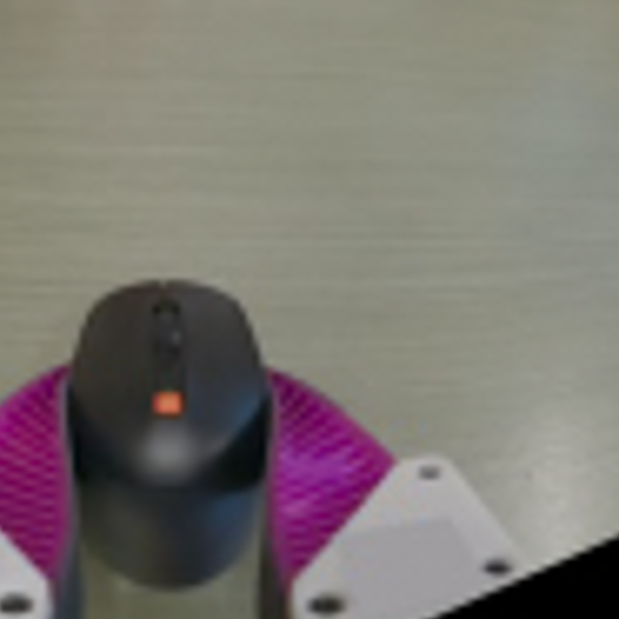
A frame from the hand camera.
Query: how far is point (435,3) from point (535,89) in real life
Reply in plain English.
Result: 9.2 cm
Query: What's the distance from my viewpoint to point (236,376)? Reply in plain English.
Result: I'd say 13.5 cm.
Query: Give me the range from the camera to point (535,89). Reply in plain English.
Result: Roughly 32.3 cm.
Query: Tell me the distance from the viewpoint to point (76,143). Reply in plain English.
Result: Roughly 24.7 cm.
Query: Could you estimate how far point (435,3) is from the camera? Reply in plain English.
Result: Close to 34.6 cm.
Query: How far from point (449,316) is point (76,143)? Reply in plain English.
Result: ~18.6 cm
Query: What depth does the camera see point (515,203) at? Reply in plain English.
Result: Roughly 27.8 cm from the viewpoint.
